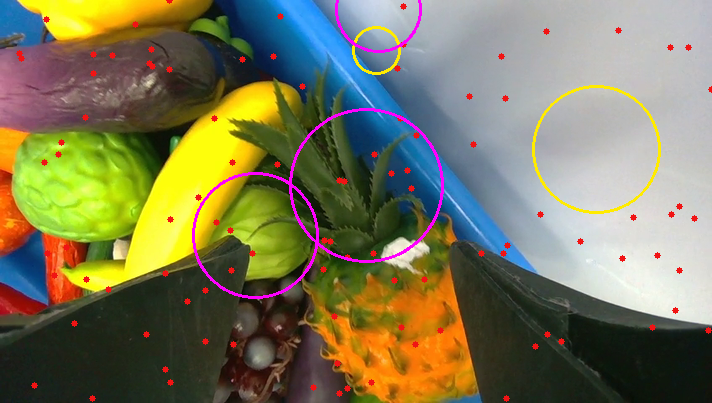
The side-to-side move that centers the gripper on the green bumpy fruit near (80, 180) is 5 inches to the left.
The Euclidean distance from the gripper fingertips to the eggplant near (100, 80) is 5 inches.
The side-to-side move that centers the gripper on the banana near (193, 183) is 3 inches to the left.
